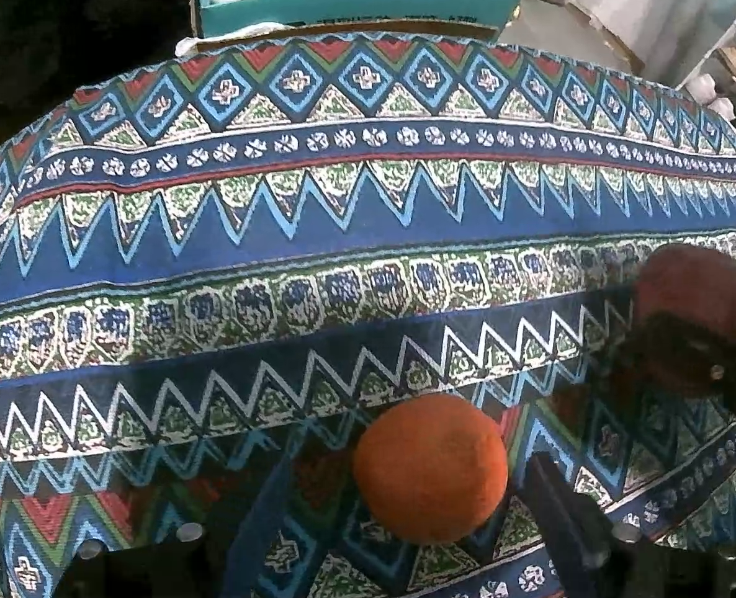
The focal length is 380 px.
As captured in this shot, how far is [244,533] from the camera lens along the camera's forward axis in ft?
0.230

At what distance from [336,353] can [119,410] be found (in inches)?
3.27

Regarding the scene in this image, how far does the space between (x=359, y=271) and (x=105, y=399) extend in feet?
0.356

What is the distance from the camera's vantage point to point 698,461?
0.131 metres

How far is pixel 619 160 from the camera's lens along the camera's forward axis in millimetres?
202

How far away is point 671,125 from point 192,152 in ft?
1.123

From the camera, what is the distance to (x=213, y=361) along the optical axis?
12.7cm

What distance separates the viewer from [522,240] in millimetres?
170

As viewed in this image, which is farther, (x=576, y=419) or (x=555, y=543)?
(x=576, y=419)

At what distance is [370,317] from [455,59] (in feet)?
0.540

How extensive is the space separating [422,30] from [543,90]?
0.760 ft

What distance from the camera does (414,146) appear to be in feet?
0.582

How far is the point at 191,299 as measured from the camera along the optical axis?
134 millimetres

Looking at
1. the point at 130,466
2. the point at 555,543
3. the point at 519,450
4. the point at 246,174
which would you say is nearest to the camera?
the point at 555,543

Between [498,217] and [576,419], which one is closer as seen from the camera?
[576,419]

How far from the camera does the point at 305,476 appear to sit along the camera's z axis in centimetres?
11.8

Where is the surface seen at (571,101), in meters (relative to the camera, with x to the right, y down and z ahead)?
(0.129, -0.138, 0.204)

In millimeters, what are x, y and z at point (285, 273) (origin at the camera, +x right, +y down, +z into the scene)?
(-32, -10, 146)

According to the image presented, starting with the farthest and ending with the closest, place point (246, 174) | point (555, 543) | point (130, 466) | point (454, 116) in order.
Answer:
point (454, 116) → point (246, 174) → point (130, 466) → point (555, 543)

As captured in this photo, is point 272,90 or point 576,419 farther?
point 272,90

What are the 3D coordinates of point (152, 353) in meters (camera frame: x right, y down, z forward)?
(-0.078, 0.017, 0.121)

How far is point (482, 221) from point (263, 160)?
104mm

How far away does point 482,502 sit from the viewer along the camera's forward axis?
0.089 meters
